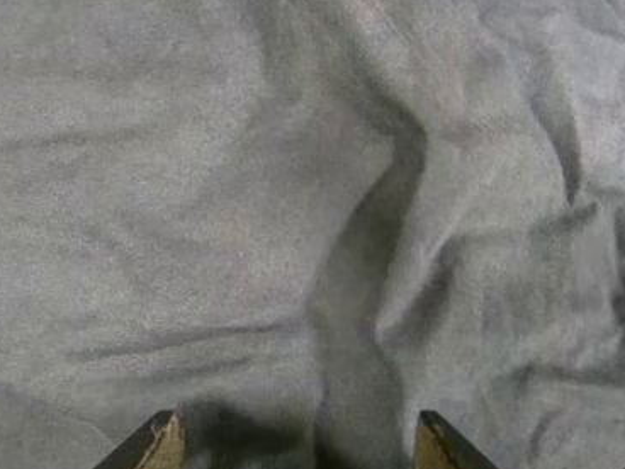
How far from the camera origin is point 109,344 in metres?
0.12

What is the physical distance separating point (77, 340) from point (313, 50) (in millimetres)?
90

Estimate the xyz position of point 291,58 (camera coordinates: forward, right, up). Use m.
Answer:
(0.140, -0.005, 0.044)

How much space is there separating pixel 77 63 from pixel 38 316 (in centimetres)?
6.0

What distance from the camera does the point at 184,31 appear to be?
13.4 cm

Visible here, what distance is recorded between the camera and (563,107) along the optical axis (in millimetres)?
159

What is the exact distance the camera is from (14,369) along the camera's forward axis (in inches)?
4.75

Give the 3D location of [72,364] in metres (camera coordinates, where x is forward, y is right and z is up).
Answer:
(0.123, -0.054, -0.029)

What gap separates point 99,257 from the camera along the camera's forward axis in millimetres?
127

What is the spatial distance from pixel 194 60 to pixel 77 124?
0.03 m

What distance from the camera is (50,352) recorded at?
0.12 m

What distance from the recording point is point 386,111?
143 mm

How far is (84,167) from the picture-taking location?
0.13m

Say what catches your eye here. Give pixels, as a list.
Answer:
- cloth (270, 192)

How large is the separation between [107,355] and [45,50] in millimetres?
73
